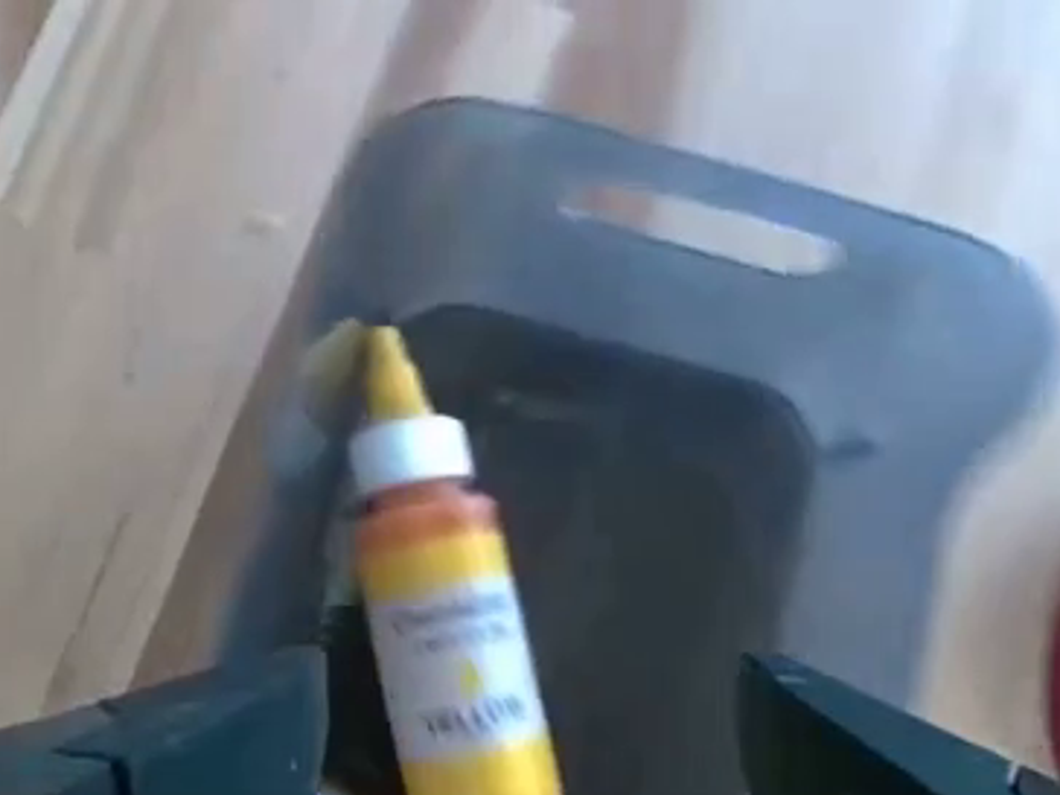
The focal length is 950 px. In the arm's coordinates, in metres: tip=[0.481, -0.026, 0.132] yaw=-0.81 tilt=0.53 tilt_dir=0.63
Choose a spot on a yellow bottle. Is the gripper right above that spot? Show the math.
Yellow bottle: pixel (452, 671)
Spot straight below the gripper: (468, 687)
Gap right in the picture ≈ -0.003 m
Gap up in the picture ≈ 0.004 m
Picture right, in the arm's axes = (cos(yaw), sin(yaw)) = (cos(-0.81), sin(-0.81)) = (0.689, -0.724)
Picture up, in the arm's axes = (-sin(yaw), cos(yaw)) = (0.724, 0.689)
Move = gap right × picture right + gap up × picture up = -0.003 × (0.689, -0.724) + 0.004 × (0.724, 0.689) = (0.001, 0.005) m
Goal = tip + move = (0.481, -0.026) + (0.001, 0.005) = (0.482, -0.021) m
Distance to move = √(0.001² + 0.005²) = 0.005 m
Lined up (within 0.02 m)? 0.005 < 0.02, so yes
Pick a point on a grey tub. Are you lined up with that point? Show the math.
Grey tub: pixel (904, 350)
Spot straight below the gripper: (468, 687)
Gap right in the picture ≈ 0.124 m
Gap up in the picture ≈ 0.093 m
Picture right, in the arm's axes = (cos(yaw), sin(yaw)) = (cos(-0.81), sin(-0.81)) = (0.689, -0.724)
Picture up, in the arm's axes = (-sin(yaw), cos(yaw)) = (0.724, 0.689)
Move = gap right × picture right + gap up × picture up = 0.124 × (0.689, -0.724) + 0.093 × (0.724, 0.689) = (0.153, -0.026) m
Goal = tip + move = (0.481, -0.026) + (0.153, -0.026) = (0.634, -0.052) m
Distance to move = √(0.153² + (-0.026)²) = 0.155 m
Lined up (within 0.02 m)? 0.155 ≥ 0.02, so no
